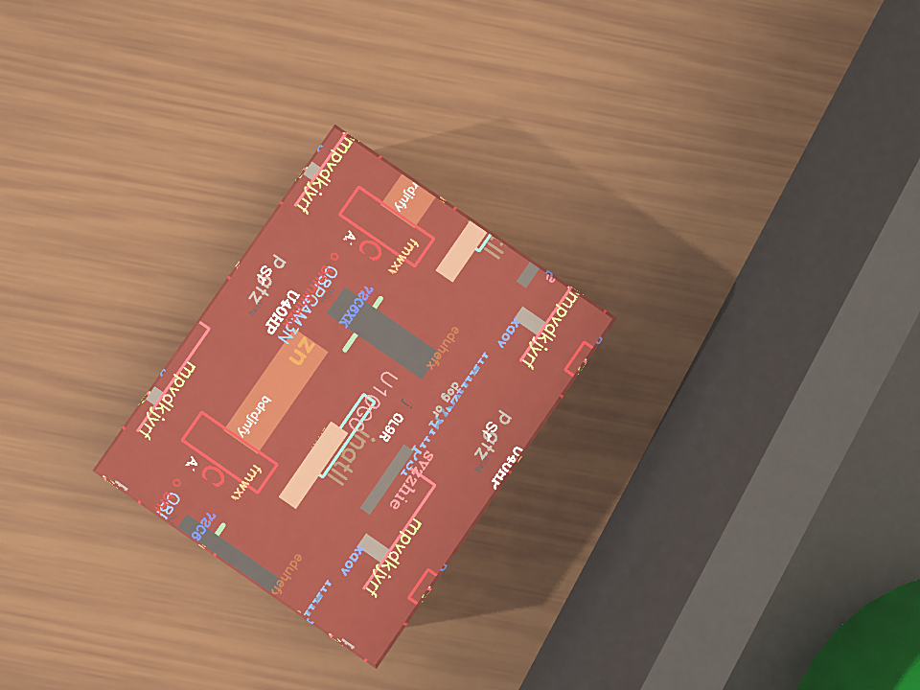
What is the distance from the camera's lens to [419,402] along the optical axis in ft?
0.62

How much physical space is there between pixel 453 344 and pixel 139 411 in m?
0.07

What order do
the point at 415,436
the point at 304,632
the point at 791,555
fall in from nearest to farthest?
the point at 791,555
the point at 415,436
the point at 304,632

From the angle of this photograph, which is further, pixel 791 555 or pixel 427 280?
pixel 427 280

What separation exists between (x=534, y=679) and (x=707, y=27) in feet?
0.54

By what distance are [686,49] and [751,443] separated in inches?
4.50

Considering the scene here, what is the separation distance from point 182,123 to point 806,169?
151 mm

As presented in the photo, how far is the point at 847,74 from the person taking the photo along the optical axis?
0.22 meters

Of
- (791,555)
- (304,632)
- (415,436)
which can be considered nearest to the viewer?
(791,555)

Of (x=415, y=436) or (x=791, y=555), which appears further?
(x=415, y=436)

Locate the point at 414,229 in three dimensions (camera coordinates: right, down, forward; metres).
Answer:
(-0.010, -0.025, 0.189)

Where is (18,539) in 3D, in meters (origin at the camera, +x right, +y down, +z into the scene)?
(-0.108, 0.047, 0.216)

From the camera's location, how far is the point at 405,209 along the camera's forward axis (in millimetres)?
190

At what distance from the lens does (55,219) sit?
8.59 inches

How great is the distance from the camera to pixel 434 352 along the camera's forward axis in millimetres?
189

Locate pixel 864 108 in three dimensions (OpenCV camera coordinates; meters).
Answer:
(0.086, -0.050, 0.187)

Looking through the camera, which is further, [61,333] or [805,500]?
[61,333]

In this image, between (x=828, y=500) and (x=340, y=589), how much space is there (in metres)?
0.12

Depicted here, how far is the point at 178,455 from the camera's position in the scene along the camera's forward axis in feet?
0.62

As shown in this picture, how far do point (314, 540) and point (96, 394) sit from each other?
0.235 feet

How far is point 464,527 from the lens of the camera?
0.19 meters

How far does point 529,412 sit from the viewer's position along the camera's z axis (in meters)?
0.19

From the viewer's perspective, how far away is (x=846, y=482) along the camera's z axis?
213 millimetres
